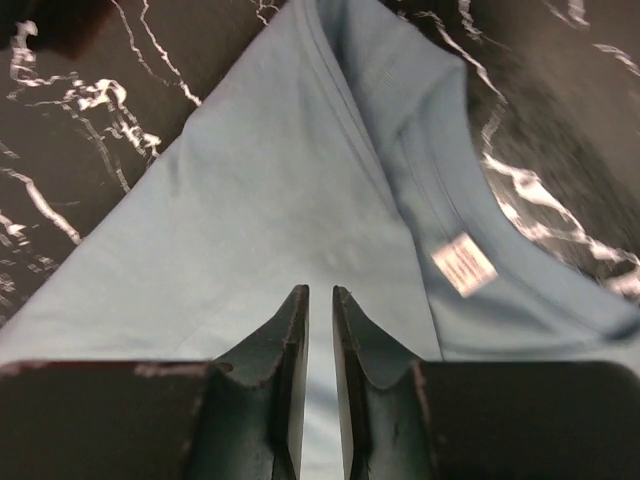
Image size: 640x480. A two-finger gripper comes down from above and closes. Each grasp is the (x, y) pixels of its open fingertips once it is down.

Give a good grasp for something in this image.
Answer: [[421, 275], [504, 234]]

